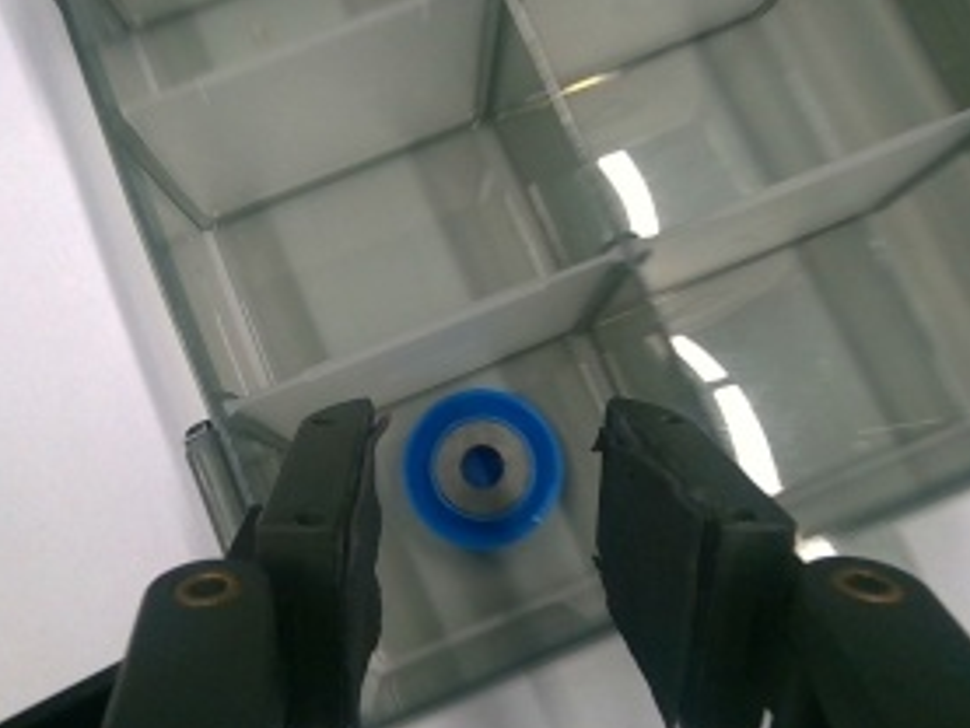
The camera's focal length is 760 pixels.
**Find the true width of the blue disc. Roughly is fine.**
3 cm.

